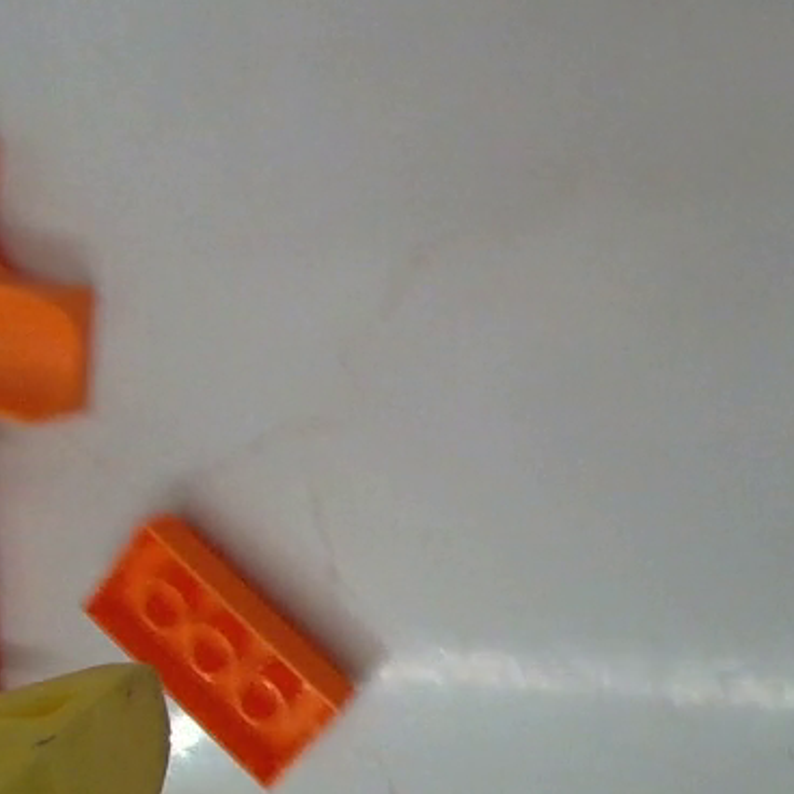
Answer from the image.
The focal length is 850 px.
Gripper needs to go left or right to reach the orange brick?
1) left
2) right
1)
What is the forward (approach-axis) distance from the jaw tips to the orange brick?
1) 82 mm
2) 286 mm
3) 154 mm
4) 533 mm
1)
